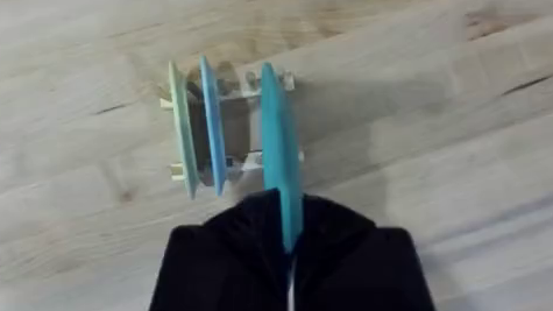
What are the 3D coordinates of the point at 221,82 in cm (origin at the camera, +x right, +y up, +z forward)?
(-5.2, 7.0, 41.0)

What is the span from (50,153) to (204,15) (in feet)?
0.654

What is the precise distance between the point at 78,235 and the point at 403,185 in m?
0.322

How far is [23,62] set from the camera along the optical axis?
41.6cm

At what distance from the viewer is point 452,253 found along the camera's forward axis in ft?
1.365

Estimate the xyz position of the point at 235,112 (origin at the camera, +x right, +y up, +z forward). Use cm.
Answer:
(-3.9, 4.2, 41.6)

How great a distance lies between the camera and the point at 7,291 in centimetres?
41.7

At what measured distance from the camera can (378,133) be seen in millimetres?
416

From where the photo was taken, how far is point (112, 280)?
16.40 inches

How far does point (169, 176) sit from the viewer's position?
417 mm

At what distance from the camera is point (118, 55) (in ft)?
1.366

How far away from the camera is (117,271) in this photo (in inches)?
16.40

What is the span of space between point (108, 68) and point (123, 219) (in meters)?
0.147

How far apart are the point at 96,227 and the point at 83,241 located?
1.9 centimetres

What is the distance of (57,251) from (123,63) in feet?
0.636

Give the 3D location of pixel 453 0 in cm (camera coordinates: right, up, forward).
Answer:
(17.2, 15.0, 41.5)

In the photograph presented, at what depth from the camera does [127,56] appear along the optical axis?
41.6cm

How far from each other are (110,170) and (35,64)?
4.86 inches
